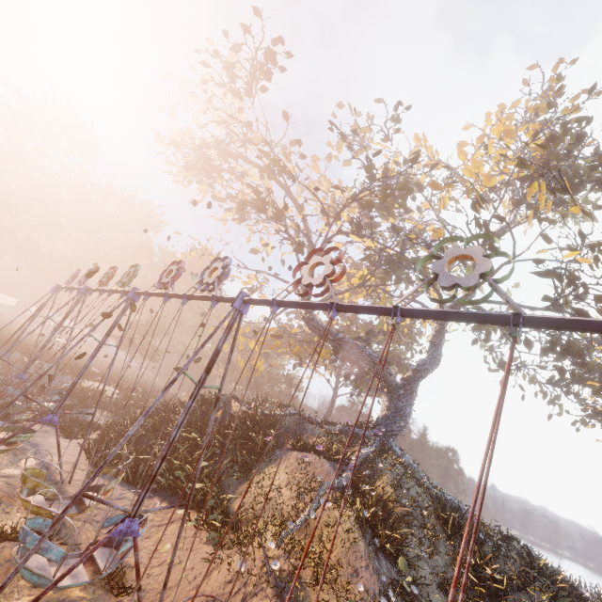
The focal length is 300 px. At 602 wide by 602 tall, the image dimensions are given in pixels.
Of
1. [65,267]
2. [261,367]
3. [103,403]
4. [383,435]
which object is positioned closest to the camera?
[383,435]

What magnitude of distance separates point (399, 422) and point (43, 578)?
1657 cm

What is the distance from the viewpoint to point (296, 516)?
10.3 metres

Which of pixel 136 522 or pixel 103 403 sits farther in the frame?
pixel 103 403

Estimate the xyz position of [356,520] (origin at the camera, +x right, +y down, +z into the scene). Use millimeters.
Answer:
(1872, 7348, 10070)

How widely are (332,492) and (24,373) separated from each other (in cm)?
1382

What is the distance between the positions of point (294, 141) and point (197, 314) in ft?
142

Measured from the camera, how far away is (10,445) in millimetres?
9758

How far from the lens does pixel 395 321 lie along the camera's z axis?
167 inches

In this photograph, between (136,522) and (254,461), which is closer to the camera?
(136,522)

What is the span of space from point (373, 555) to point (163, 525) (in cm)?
671

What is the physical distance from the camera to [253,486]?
1175 centimetres

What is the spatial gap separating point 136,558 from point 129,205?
75.7 m

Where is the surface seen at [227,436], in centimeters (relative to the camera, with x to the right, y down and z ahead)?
(-332, 611, 1353)

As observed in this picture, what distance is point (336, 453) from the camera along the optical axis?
14.6 metres

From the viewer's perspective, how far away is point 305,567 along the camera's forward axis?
7906mm

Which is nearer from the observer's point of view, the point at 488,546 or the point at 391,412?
the point at 488,546

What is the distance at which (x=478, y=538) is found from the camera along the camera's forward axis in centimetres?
1157

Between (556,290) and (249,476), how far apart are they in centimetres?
1843

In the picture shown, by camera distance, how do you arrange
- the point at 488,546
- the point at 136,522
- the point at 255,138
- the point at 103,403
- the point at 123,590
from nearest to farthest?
the point at 136,522 → the point at 123,590 → the point at 488,546 → the point at 255,138 → the point at 103,403

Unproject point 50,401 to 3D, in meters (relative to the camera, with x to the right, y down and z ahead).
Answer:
(-12.22, 4.88, 14.67)

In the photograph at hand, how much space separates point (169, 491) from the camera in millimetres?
10633

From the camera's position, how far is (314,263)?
5.90 metres
